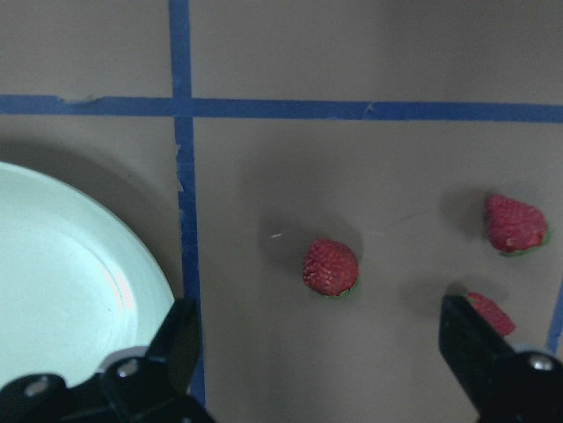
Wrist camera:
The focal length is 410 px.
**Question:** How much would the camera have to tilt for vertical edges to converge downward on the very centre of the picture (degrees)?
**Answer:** 19°.

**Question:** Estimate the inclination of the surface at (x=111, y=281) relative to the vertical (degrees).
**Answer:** 76°.

